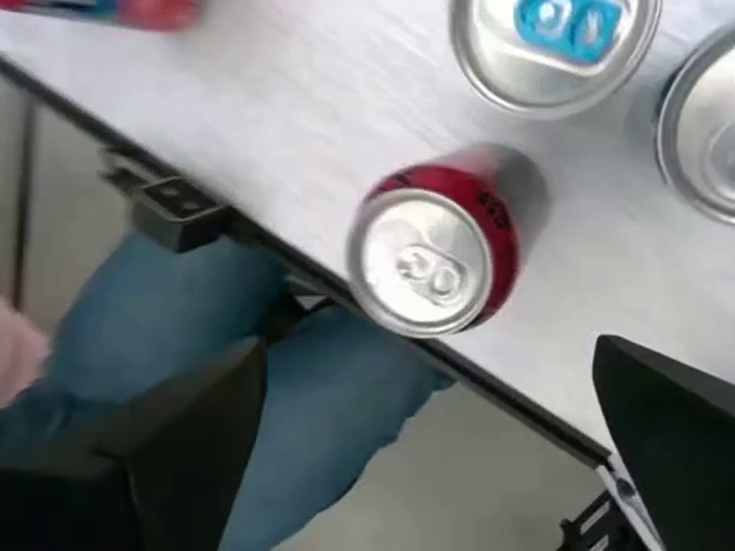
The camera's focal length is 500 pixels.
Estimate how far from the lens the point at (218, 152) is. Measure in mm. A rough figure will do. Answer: Roughly 356 millimetres.
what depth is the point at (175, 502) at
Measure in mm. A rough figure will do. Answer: Close to 67 millimetres.
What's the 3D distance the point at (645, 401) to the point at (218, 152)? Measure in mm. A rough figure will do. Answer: Somewhere around 326 millimetres.
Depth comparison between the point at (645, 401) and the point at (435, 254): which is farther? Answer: I'd go with the point at (435, 254).
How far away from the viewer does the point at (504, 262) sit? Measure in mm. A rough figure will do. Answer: Approximately 169 millimetres.
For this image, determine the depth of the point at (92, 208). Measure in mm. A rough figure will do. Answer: Estimated at 1325 millimetres.
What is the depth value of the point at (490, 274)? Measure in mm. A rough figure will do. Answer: Close to 166 millimetres.
